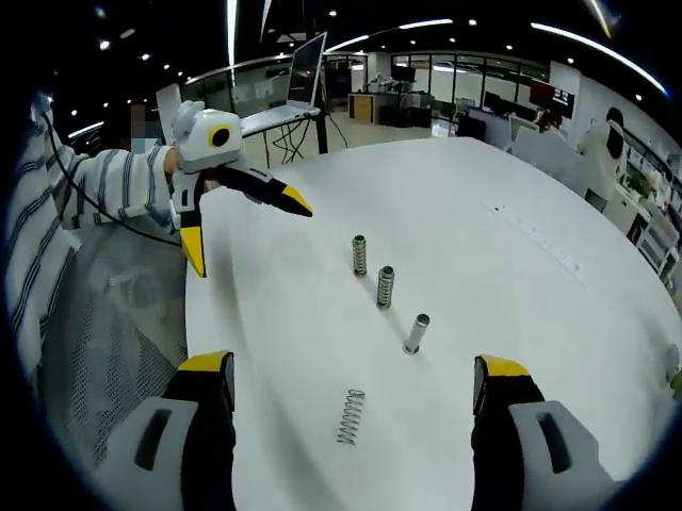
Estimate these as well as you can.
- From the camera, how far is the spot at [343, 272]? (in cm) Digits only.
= 29.4
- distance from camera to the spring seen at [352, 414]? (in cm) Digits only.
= 16.8
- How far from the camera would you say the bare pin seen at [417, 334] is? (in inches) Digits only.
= 7.3
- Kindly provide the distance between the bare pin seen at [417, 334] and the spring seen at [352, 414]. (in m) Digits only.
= 0.094
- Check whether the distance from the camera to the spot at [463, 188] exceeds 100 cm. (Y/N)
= N
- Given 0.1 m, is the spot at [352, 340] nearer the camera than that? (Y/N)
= N
